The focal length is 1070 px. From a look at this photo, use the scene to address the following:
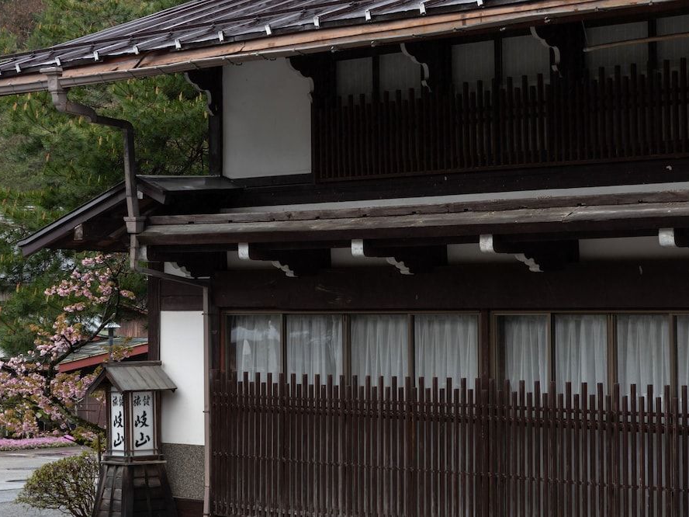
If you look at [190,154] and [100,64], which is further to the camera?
[190,154]

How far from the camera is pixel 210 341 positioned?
40.3 ft

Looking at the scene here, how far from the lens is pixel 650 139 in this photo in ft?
32.1

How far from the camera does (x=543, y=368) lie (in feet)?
34.7

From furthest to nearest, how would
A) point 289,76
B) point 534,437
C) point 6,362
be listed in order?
point 6,362, point 289,76, point 534,437

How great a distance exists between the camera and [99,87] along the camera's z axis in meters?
19.8

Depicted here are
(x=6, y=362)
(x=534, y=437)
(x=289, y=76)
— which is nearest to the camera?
(x=534, y=437)

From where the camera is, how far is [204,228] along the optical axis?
10.8 metres

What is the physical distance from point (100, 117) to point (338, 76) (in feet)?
8.54

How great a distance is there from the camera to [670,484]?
30.6 feet

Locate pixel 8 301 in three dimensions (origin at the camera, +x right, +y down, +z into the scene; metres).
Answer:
(-5.50, 0.71, 17.39)

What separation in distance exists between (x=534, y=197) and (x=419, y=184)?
1593 millimetres

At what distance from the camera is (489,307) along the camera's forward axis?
1068 cm

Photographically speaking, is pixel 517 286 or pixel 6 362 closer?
pixel 517 286

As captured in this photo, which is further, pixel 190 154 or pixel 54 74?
pixel 190 154

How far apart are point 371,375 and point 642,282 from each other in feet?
10.3

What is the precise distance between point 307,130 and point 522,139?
2.53m

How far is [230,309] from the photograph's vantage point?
1228 centimetres

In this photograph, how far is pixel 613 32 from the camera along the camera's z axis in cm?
1009

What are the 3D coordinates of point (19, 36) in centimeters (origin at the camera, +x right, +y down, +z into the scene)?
(-1467, -1004, 4796)

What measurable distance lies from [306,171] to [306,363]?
214 cm

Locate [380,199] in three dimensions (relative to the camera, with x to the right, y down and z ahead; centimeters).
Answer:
(38, -63, 1130)

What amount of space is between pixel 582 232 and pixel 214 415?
501 cm
